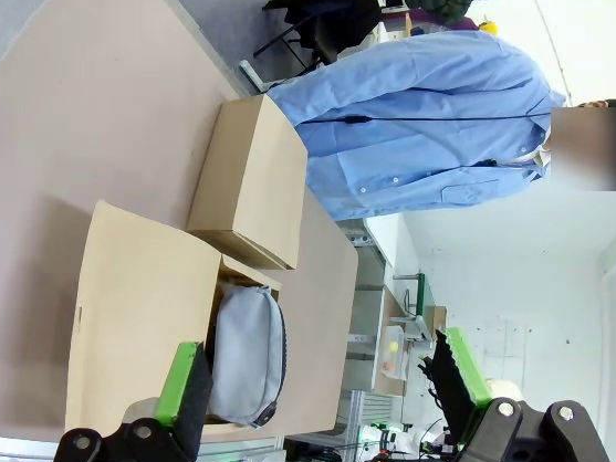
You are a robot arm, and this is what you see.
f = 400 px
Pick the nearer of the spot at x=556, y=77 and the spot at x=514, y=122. The spot at x=514, y=122.
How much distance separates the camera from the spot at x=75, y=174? 0.41 metres.
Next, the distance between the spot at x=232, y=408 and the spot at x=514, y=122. 0.82 metres.
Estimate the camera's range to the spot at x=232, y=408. 0.53 metres.
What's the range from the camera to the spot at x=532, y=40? 2.17 metres.
